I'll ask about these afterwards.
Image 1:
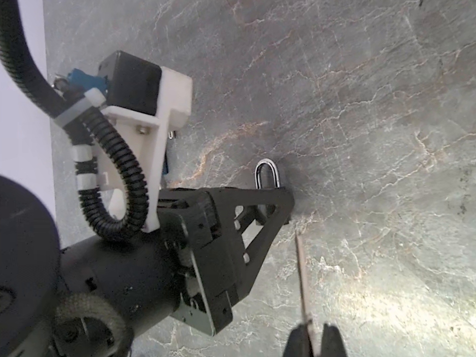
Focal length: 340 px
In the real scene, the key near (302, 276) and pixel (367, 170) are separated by 9.7 cm, point to point.
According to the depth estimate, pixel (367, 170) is 21.0 cm from the camera.
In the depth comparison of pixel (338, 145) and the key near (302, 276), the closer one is pixel (338, 145).
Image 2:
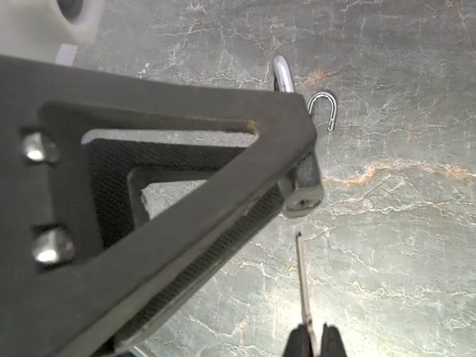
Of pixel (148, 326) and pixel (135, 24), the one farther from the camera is pixel (135, 24).
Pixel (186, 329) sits 41.1 cm from the camera.
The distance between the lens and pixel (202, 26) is 44.2 cm.
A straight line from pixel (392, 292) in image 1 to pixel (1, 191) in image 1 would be 20.0 cm long.
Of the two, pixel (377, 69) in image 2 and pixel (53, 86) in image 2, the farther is pixel (377, 69) in image 2.
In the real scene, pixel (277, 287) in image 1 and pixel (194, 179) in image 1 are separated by 14.2 cm, point to point.
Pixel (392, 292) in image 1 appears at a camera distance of 20.4 cm.
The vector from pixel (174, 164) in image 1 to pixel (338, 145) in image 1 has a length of 22.0 cm.
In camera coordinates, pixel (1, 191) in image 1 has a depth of 12.2 cm.
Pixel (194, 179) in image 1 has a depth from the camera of 37.0 cm.
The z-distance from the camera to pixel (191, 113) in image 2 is 9.2 cm.
